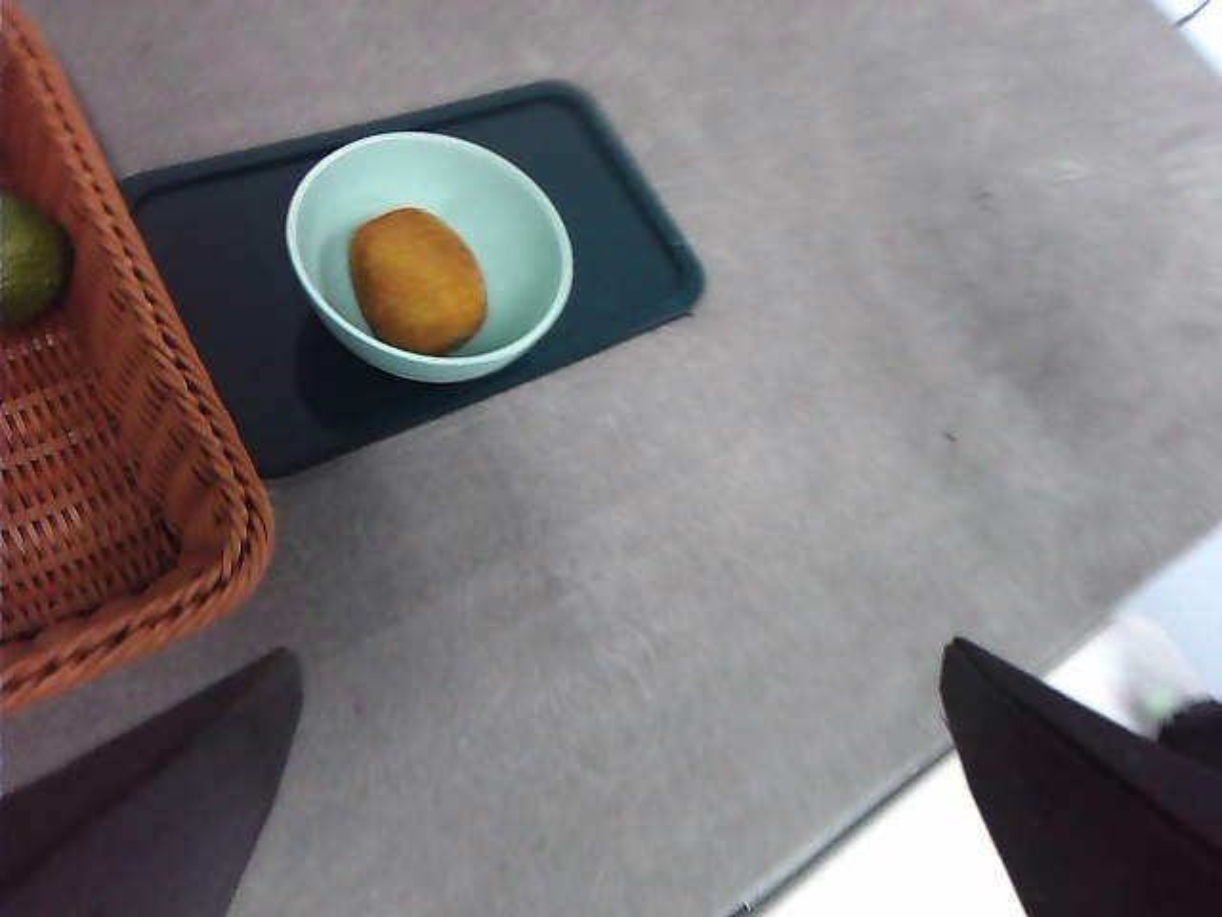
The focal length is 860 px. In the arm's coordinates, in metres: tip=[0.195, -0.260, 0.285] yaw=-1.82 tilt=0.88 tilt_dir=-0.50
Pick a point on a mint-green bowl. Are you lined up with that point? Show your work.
Mint-green bowl: pixel (520, 213)
Spot straight below the gripper: (441, 830)
Offset right in the picture ~ 0.006 m
Offset up in the picture ~ 0.272 m
Picture right, in the arm's axes = (cos(yaw), sin(yaw)) = (cos(-1.82), sin(-1.82)) = (-0.247, -0.969)
Picture up, in the arm's axes = (-sin(yaw), cos(yaw)) = (0.969, -0.247)
Move = offset right * picture right + offset up * picture up = 0.006 * (-0.247, -0.969) + 0.272 * (0.969, -0.247) = (0.262, -0.073) m
Target = tip + move = (0.195, -0.260) + (0.262, -0.073) = (0.457, -0.333) m
Distance to move = sqrt(0.262**2 + (-0.073)**2) = 0.272 m
Lined up (within 0.02 m)? 0.272 >= 0.02, so no
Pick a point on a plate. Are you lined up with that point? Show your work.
Plate: pixel (621, 213)
Spot straight below the gripper: (441, 830)
Offset right in the picture ~ 0.068 m
Offset up in the picture ~ 0.323 m
Picture right, in the arm's axes = (cos(yaw), sin(yaw)) = (cos(-1.82), sin(-1.82)) = (-0.247, -0.969)
Picture up, in the arm's axes = (-sin(yaw), cos(yaw)) = (0.969, -0.247)
Move = offset right * picture right + offset up * picture up = 0.068 * (-0.247, -0.969) + 0.323 * (0.969, -0.247) = (0.296, -0.146) m
Target = tip + move = (0.195, -0.260) + (0.296, -0.146) = (0.491, -0.406) m
Distance to move = sqrt(0.296**2 + (-0.146)**2) = 0.330 m
Lined up (within 0.02 m)? 0.330 >= 0.02, so no
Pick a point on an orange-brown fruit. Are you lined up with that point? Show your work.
Orange-brown fruit: pixel (417, 281)
Spot straight below the gripper: (441, 830)
Offset right in the picture ~ -0.037 m
Offset up in the picture ~ 0.219 m
Picture right, in the arm's axes = (cos(yaw), sin(yaw)) = (cos(-1.82), sin(-1.82)) = (-0.247, -0.969)
Picture up, in the arm's axes = (-sin(yaw), cos(yaw)) = (0.969, -0.247)
Move = offset right * picture right + offset up * picture up = -0.037 * (-0.247, -0.969) + 0.219 * (0.969, -0.247) = (0.221, -0.018) m
Target = tip + move = (0.195, -0.260) + (0.221, -0.018) = (0.416, -0.278) m
Distance to move = sqrt(0.221**2 + (-0.018)**2) = 0.222 m
Lined up (within 0.02 m)? 0.222 >= 0.02, so no
